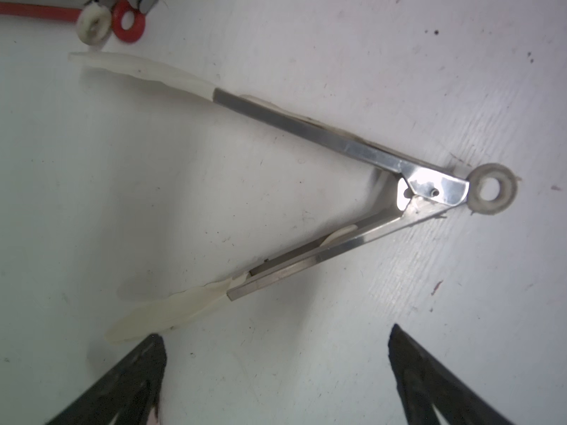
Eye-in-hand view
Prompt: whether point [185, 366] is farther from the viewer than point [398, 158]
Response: Yes.

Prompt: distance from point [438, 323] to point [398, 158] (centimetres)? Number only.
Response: 9.6

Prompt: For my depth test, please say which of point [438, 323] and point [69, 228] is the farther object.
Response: point [69, 228]

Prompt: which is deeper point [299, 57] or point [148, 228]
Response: point [148, 228]

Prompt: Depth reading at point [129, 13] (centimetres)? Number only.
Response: 14.4

